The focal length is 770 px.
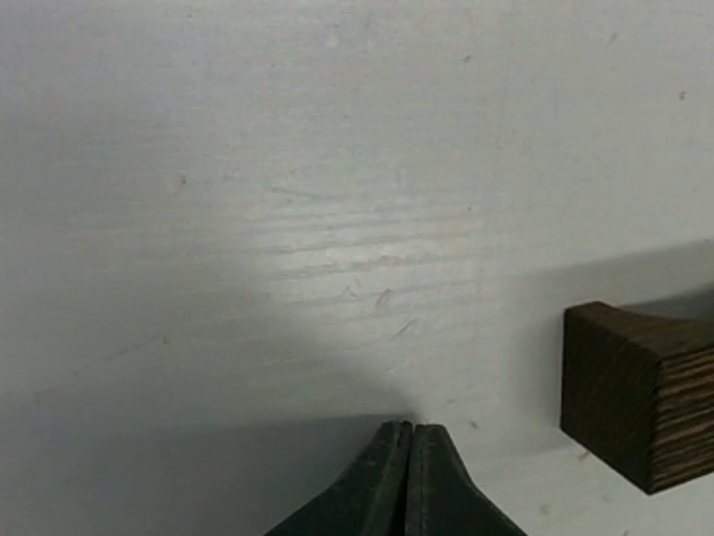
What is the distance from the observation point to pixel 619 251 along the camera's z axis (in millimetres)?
159

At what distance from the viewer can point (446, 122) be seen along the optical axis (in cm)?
13.7

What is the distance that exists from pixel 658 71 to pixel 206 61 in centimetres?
8.9

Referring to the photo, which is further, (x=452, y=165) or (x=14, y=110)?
(x=452, y=165)

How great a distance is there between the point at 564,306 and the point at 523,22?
56 millimetres

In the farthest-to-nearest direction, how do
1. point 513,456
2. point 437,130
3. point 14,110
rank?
point 513,456 → point 437,130 → point 14,110

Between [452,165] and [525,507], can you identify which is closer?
[452,165]

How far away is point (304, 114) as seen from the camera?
0.417 feet

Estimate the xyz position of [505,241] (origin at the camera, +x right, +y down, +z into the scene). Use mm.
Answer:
(29, -5, 147)

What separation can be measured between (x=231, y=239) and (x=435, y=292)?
0.04 meters

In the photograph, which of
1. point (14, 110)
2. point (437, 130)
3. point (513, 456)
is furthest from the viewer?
point (513, 456)

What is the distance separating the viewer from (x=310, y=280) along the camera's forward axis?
134mm

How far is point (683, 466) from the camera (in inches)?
5.41

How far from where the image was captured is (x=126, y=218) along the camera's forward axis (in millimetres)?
121

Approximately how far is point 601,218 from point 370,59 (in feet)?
0.20

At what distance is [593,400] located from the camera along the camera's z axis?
14.6 cm

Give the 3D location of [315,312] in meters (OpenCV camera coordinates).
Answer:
(-0.007, 0.008, 0.136)

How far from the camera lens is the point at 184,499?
13.5 centimetres

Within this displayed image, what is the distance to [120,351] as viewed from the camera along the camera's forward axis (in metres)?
0.12

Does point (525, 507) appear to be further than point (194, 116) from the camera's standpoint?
Yes

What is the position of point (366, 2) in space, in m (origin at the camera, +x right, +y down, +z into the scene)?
(0.002, -0.042, 0.127)
